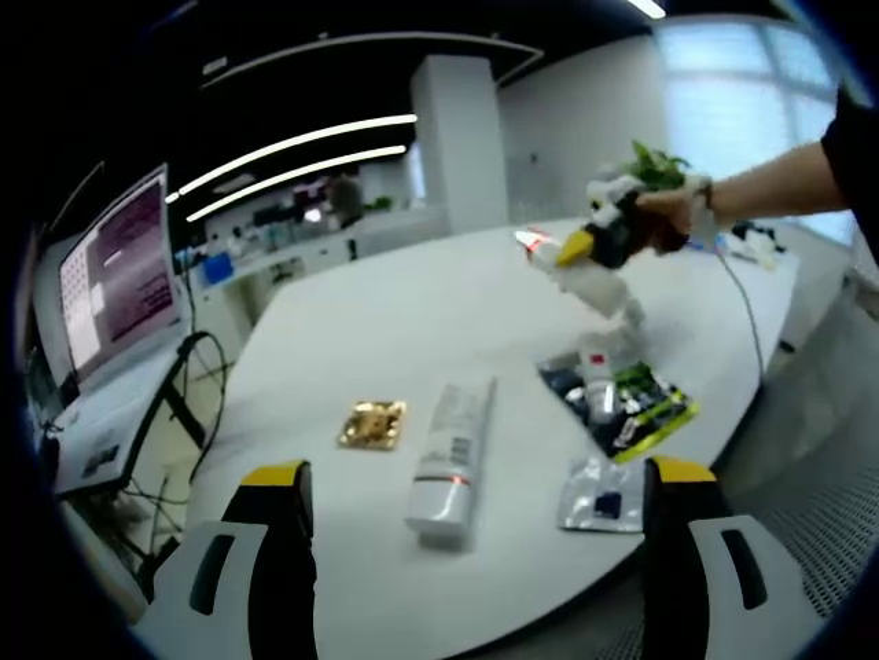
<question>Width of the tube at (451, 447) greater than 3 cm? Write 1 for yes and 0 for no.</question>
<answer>1</answer>
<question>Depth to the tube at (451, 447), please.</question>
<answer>0.207 m</answer>
